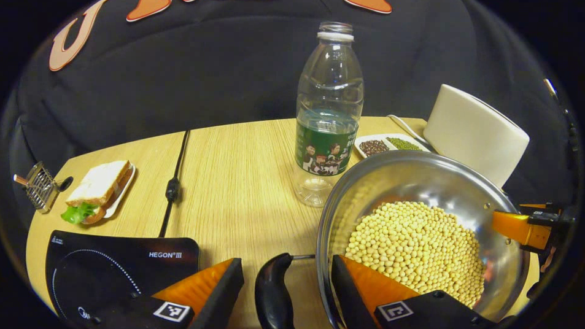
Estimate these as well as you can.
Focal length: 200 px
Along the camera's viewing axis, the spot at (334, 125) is 0.16m out.
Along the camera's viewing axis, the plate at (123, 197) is 0.23m out.
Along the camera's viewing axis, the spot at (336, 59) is 0.13m out.
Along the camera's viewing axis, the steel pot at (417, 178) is 0.21m out.
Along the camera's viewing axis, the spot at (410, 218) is 0.19m out.
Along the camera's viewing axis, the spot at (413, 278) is 0.13m out.
